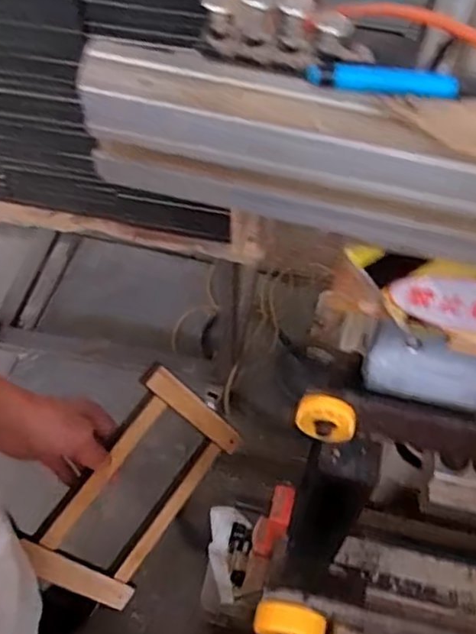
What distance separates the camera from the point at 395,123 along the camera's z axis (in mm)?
312

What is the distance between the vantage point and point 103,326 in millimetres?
1871

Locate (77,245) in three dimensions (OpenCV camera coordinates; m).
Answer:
(-0.527, -0.254, 2.062)

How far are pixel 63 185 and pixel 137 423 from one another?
49.6 cm

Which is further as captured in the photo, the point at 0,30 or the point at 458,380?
the point at 0,30

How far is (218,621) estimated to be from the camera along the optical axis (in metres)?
1.36

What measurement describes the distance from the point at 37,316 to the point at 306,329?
84.4 cm

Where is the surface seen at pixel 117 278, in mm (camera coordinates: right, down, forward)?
(-378, -138, 1979)

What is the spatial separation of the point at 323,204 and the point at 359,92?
70 millimetres

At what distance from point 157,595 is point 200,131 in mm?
1297

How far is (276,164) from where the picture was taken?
345 millimetres

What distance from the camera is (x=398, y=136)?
12.29 inches

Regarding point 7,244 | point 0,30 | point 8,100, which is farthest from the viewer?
point 7,244

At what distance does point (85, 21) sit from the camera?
0.74 metres

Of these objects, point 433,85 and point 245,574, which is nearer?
point 433,85

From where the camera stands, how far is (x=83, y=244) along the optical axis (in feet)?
6.74

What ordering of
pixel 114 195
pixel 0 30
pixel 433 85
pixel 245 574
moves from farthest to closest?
pixel 245 574
pixel 114 195
pixel 0 30
pixel 433 85

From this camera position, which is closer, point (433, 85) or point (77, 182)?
point (433, 85)

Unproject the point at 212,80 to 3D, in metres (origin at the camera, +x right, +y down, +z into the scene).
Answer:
(-0.012, -0.133, 0.328)

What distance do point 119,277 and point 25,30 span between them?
4.056 feet

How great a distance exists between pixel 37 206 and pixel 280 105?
83.0 centimetres

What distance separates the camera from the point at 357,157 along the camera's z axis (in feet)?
1.06

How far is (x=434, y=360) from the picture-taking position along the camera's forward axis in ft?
1.66
